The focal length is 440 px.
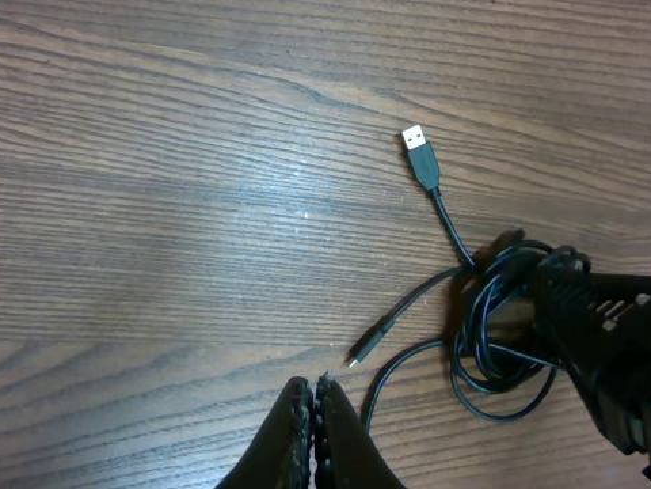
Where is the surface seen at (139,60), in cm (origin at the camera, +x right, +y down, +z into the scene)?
(-10.2, -10.0, 23.7)

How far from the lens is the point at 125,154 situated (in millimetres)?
236

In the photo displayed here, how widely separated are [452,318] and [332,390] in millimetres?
229

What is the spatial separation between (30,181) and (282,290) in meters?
0.145

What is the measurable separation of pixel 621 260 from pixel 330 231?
0.238 m

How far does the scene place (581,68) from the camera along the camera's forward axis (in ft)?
1.073

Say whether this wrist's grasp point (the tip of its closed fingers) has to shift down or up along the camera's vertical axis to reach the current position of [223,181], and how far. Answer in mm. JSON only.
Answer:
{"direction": "up", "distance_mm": 70}

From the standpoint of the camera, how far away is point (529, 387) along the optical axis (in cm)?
31.6

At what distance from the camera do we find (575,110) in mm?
326

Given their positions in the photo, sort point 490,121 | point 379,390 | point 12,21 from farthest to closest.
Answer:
1. point 490,121
2. point 379,390
3. point 12,21

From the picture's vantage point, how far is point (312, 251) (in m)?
0.268

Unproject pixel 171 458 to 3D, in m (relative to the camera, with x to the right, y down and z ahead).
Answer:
(-0.087, 0.120, 0.245)

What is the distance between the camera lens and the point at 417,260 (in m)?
0.289

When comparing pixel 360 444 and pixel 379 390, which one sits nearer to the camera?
pixel 360 444

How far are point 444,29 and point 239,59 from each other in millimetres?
139

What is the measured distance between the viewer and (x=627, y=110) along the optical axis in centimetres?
34.1

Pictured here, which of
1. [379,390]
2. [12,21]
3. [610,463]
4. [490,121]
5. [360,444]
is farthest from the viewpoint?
[610,463]

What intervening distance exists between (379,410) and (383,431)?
14mm

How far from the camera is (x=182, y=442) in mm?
246

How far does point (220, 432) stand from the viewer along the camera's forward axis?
0.829 ft

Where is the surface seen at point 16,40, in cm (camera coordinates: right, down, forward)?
(-15.7, -10.4, 22.0)

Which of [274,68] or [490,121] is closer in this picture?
[274,68]

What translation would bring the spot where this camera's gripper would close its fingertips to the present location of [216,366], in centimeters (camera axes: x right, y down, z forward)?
(-6.0, 3.6, 15.6)

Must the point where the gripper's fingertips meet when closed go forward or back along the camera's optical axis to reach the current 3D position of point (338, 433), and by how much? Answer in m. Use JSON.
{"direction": "back", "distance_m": 0.028}

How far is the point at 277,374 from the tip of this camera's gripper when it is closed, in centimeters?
17.4

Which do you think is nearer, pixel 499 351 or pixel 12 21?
pixel 12 21

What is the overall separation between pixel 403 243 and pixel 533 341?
0.400ft
